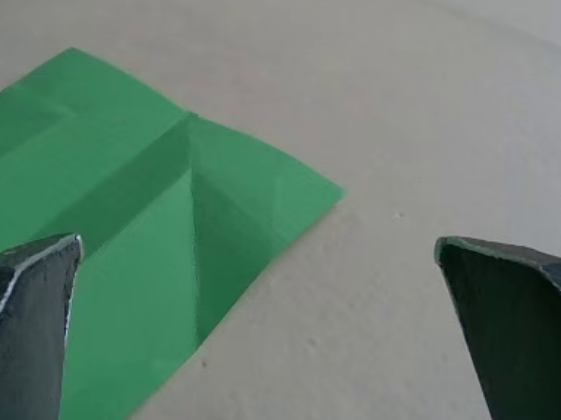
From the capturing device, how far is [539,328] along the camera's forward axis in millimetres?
79

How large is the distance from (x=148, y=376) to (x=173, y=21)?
0.547ft

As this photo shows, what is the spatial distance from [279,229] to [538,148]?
9.3 centimetres

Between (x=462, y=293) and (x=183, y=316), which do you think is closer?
(x=462, y=293)

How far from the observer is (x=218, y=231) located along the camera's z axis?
0.581ft

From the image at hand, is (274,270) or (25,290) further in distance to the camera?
(274,270)

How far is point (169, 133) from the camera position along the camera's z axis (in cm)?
20.3

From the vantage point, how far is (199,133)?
0.204 meters

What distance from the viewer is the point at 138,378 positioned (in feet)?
0.483

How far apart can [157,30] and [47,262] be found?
0.622 feet

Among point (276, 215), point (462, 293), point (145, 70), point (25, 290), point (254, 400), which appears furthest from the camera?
point (145, 70)

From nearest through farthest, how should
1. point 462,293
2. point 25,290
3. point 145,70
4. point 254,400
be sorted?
point 25,290, point 462,293, point 254,400, point 145,70

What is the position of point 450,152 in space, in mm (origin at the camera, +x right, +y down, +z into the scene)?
(56, -19, 198)

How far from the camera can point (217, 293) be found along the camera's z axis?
0.164 m

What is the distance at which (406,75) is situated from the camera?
224mm

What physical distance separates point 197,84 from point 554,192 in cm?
13.2

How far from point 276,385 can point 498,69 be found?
0.497 ft

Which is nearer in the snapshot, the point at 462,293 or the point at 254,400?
the point at 462,293

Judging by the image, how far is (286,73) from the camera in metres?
0.226

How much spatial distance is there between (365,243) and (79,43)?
0.516 ft

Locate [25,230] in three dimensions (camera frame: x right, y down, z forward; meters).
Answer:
(-0.079, 0.006, 0.173)

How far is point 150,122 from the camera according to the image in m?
0.207

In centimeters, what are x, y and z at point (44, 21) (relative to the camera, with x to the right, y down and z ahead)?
(-11.0, -8.8, 25.5)
